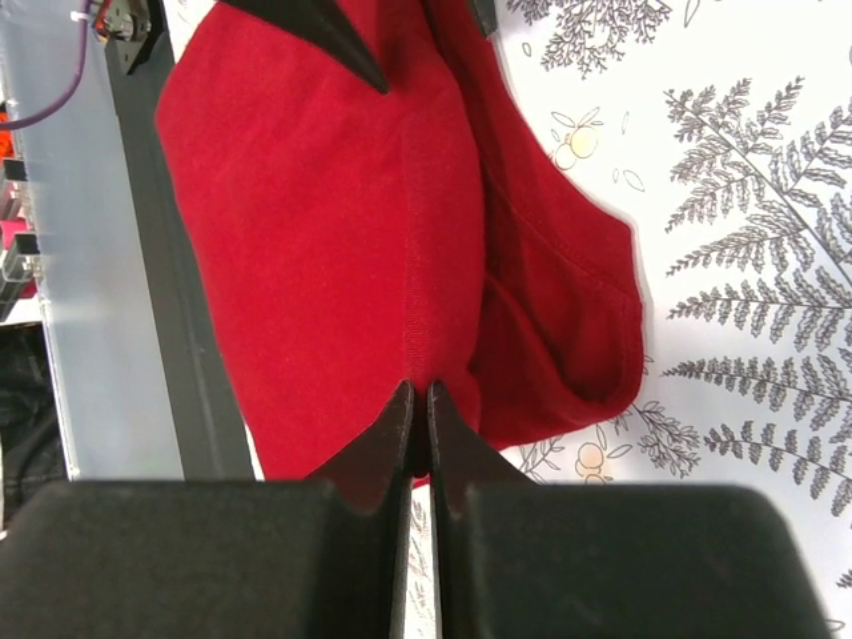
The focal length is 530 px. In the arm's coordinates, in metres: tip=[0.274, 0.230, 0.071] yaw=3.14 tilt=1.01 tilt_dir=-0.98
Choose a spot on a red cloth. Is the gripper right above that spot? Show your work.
Red cloth: at (338, 203)
Going straight down, the gripper lands at: (506, 371)
Error right in the picture ~ -0.084 m
Error up in the picture ~ 0.065 m
Picture right, in the arm's axes = (cos(yaw), sin(yaw)) = (cos(3.14), sin(3.14)) = (-1.000, 0.002)
Picture up, in the arm's axes = (-sin(yaw), cos(yaw)) = (-0.002, -1.000)
Move = error right * picture right + error up * picture up = -0.084 * (-1.000, 0.002) + 0.065 * (-0.002, -1.000) = (0.084, -0.065) m
New position = tip + move = (0.274, 0.230) + (0.084, -0.065) = (0.358, 0.165) m
Distance to move = sqrt(0.084**2 + (-0.065)**2) = 0.106 m
Lined up (within 0.02 m)? 0.106 >= 0.02, so no
